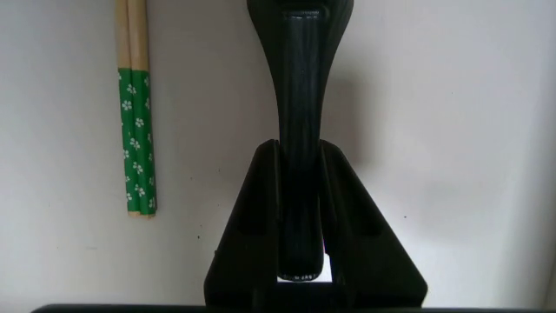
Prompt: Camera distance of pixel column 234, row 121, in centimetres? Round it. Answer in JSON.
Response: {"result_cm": 16}

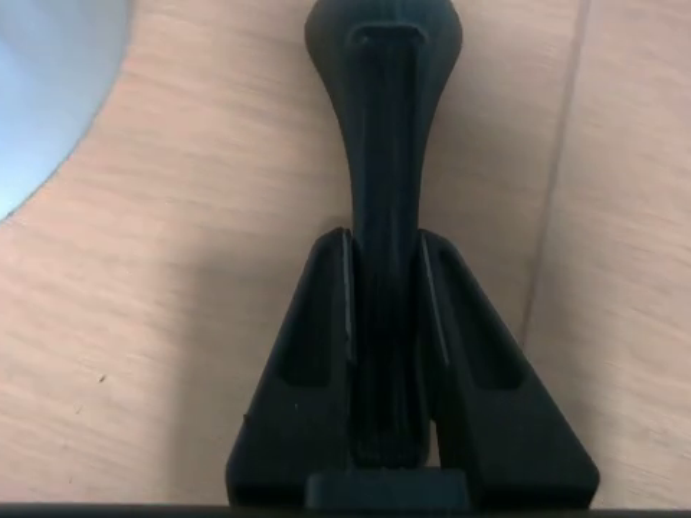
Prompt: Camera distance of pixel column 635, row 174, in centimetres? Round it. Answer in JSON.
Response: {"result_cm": 15}

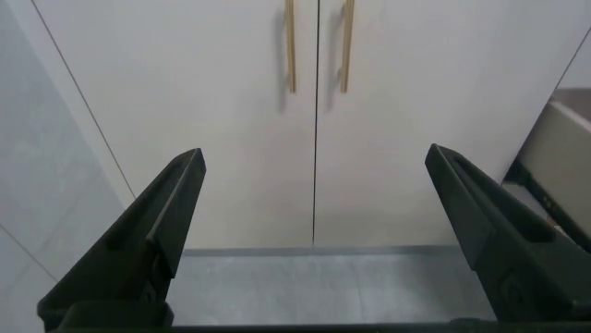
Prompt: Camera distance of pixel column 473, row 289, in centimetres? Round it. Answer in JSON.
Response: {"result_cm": 82}

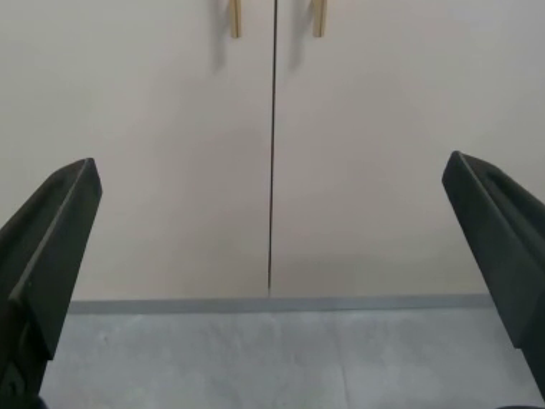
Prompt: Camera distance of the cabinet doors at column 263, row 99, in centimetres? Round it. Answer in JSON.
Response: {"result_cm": 54}

